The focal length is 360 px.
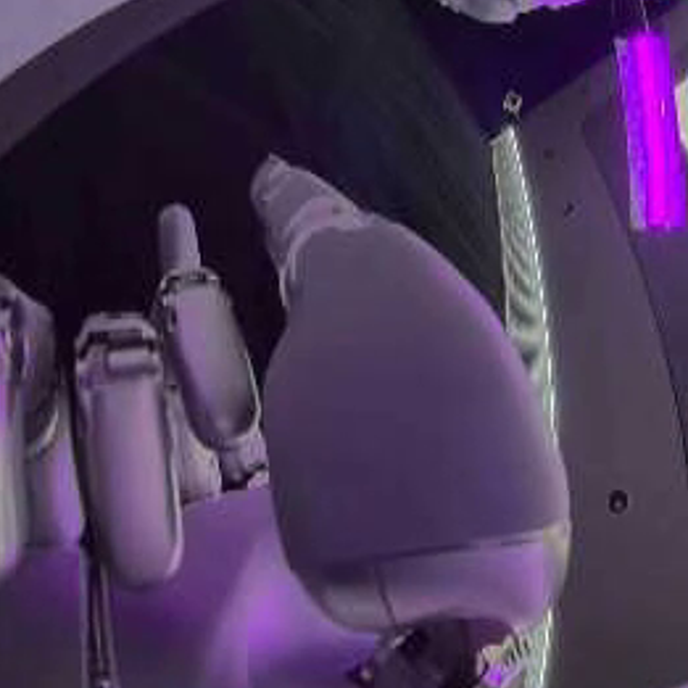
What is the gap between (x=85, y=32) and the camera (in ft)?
0.671

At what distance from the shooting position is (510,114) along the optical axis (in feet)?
9.547

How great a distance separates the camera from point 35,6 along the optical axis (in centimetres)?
12.2

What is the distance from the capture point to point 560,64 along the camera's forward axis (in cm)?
245.9
